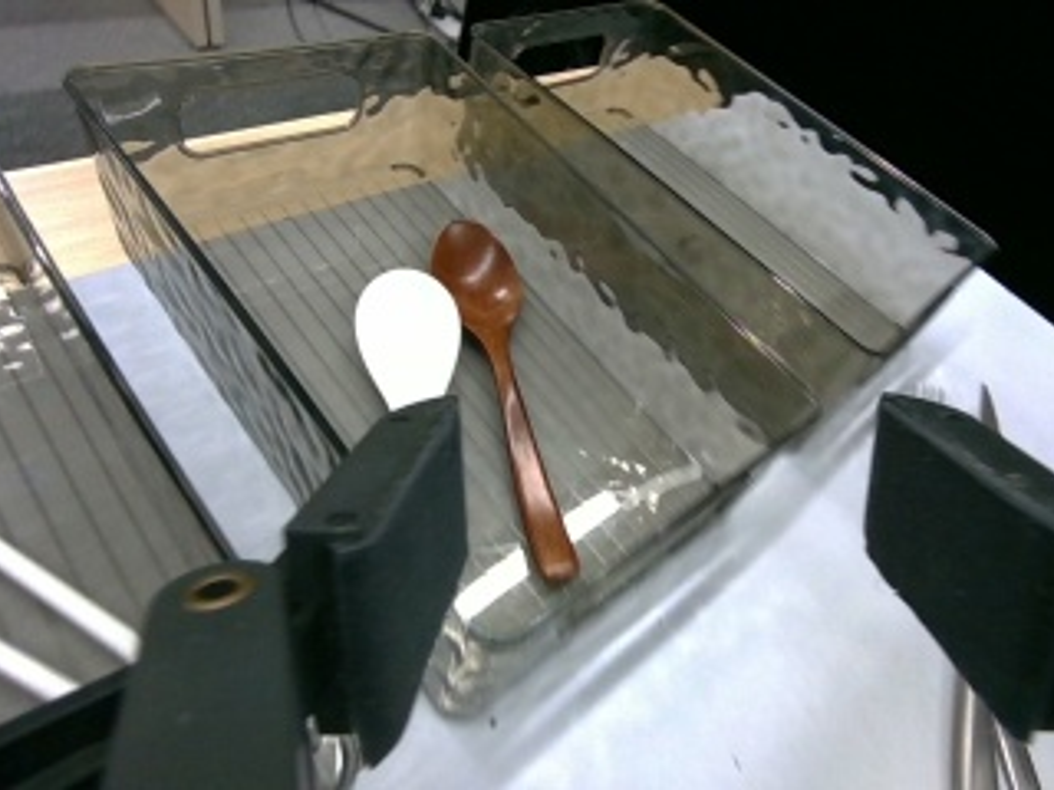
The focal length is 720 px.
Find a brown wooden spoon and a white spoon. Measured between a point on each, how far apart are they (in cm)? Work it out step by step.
Brown wooden spoon: at (475, 268), depth ≈ 32.2 cm
White spoon: at (406, 311), depth ≈ 30.0 cm
Difference in the image plane ≈ 3.3 cm
Depth difference = 32.2 − 30.0 = 2.2 cm
Distance = √(difference in the image plane² + depth difference²) = √(3.3² + 2.2²) = 4.0 cm
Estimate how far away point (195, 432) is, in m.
0.262
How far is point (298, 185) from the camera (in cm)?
35.0
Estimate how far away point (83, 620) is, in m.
0.208
